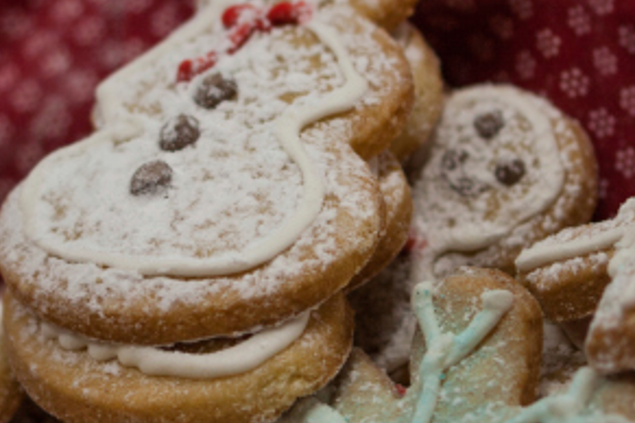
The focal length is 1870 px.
Q: Measure the straight-line distance from the snowman-shaped cookie seen at (223, 179) to the white frosted cookie seen at (478, 201).
A: It's about 5.5 cm.
Q: Measure the straight-line distance from the spot at (380, 417) to the spot at (73, 354).
A: It's about 4.9 cm.
Q: Measure the straight-line distance from the spot at (193, 291) to the spot at (145, 11).
A: It's about 13.0 cm.
